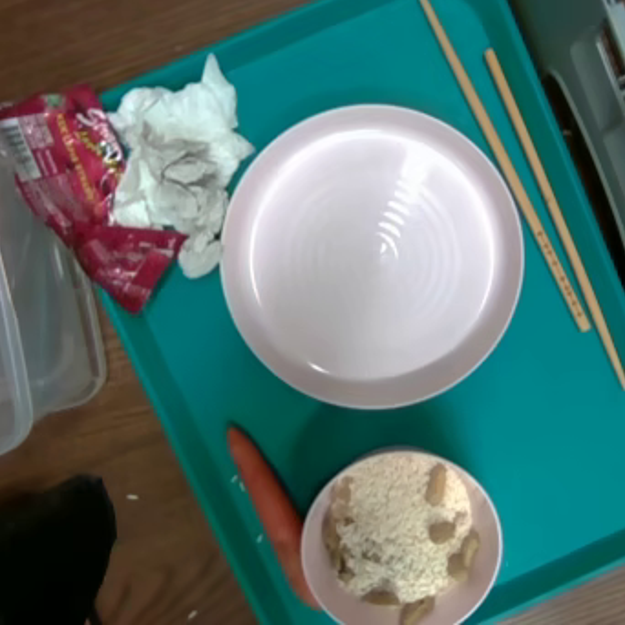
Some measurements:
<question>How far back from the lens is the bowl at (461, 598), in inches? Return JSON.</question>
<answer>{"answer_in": 14.5}</answer>
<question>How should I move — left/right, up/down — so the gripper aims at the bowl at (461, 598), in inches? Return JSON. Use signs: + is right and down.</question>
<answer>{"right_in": 1.6, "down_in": 10.2}</answer>
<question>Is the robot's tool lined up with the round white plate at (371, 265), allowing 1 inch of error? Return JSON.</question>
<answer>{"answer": false}</answer>
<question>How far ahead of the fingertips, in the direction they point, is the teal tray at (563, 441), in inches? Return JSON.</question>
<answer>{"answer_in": 9.7}</answer>
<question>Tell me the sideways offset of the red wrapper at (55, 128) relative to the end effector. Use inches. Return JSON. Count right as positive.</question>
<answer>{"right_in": -7.7}</answer>
